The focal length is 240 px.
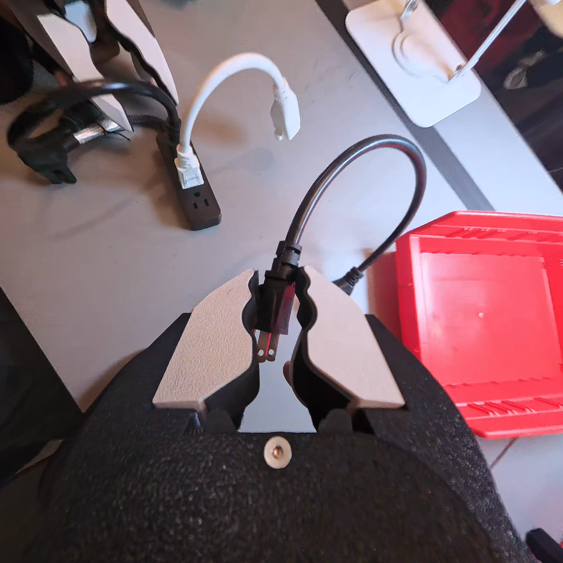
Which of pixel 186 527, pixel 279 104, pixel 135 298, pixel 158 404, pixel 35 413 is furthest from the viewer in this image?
pixel 35 413

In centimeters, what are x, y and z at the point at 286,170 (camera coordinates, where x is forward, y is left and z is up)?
(32.7, -0.7, 15.3)

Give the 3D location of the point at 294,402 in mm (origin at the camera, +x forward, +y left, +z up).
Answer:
(284, -16, -145)

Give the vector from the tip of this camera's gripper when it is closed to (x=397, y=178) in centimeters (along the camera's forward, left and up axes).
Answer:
(21.3, -17.6, 14.8)

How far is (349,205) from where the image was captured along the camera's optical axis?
33.7 cm

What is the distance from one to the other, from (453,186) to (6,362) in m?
0.626

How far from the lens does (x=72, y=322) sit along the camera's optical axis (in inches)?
10.04

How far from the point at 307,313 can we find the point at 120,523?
7.7 cm

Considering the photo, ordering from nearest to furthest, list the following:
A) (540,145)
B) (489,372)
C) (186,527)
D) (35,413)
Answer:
(186,527)
(35,413)
(489,372)
(540,145)

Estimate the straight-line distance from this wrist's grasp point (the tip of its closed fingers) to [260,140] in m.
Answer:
0.262

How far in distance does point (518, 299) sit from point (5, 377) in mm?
670

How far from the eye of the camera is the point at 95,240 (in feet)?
0.889

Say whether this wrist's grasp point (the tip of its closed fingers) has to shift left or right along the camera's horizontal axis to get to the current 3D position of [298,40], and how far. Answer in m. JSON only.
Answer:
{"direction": "right", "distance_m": 0.027}

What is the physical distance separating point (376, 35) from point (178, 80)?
0.327 meters

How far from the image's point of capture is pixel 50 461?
0.222 m

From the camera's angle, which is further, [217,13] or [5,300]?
[217,13]

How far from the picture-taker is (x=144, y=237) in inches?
11.07

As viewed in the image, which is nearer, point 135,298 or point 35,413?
point 135,298

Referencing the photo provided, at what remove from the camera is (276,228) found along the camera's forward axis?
312 millimetres

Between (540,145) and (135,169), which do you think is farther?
(540,145)

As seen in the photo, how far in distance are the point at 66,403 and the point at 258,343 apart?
13.08 inches

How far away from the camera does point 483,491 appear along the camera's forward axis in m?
0.047

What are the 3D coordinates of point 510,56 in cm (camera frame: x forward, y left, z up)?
(137.8, -133.6, 131.3)

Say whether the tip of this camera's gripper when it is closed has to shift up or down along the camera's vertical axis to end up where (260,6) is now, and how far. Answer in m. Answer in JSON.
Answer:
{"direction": "up", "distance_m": 0.408}

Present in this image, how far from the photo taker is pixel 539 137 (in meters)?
1.434

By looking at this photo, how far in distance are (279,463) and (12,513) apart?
1.379ft

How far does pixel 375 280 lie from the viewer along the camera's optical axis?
1.072 feet
